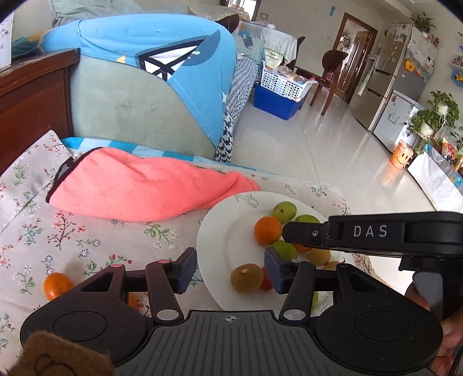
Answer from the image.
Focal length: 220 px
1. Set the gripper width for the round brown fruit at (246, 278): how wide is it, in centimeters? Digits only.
3.2
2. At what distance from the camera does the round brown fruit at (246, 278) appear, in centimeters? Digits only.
18.6
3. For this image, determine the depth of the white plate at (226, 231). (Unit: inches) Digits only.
9.7
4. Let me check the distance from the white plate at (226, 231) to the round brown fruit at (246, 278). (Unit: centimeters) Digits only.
7.3
